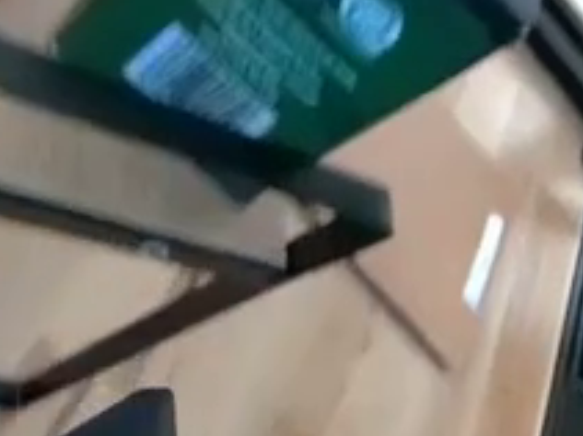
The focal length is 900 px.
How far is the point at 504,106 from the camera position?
2.067ft

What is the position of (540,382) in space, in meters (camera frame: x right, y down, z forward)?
(0.150, 0.100, 0.539)

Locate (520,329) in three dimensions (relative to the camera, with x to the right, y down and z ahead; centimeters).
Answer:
(13.8, 6.8, 54.2)

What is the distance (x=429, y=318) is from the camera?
1.591ft

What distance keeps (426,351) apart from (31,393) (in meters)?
0.230

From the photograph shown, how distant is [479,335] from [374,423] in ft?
0.361

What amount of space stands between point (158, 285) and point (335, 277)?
10.9cm

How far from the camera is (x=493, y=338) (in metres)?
0.522

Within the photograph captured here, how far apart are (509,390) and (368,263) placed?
4.85 inches

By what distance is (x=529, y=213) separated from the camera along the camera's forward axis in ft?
1.968

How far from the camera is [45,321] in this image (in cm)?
33.1

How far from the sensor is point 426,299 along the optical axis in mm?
489

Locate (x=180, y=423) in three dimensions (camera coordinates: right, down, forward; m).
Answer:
(-0.044, 0.083, 0.354)

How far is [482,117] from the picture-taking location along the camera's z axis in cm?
60.3

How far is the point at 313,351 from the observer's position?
418mm

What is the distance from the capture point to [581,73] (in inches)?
27.72
